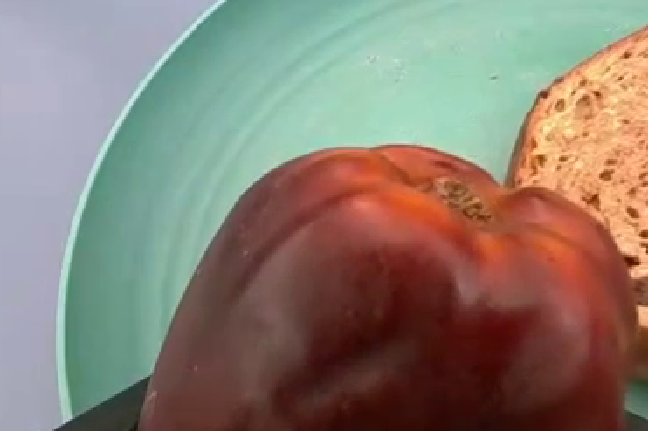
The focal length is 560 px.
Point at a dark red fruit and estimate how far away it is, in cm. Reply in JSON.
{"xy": [395, 374], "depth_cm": 6.2}
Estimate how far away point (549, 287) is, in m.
0.064
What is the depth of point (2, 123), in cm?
25.2
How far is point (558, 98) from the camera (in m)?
0.142
